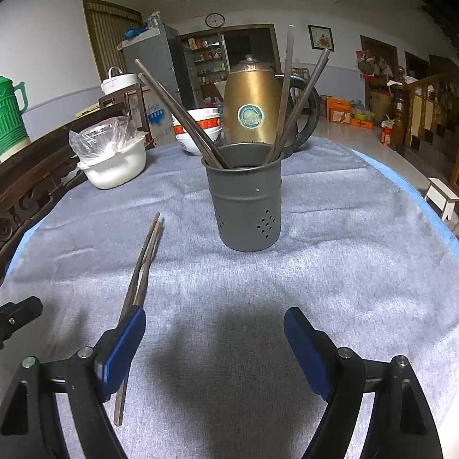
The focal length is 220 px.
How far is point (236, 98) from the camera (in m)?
0.343
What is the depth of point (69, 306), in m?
0.220
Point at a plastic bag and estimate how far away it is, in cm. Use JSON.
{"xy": [101, 141], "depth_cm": 37.5}
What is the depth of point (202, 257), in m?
0.239
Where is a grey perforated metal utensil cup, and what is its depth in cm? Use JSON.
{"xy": [246, 191], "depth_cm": 18.4}
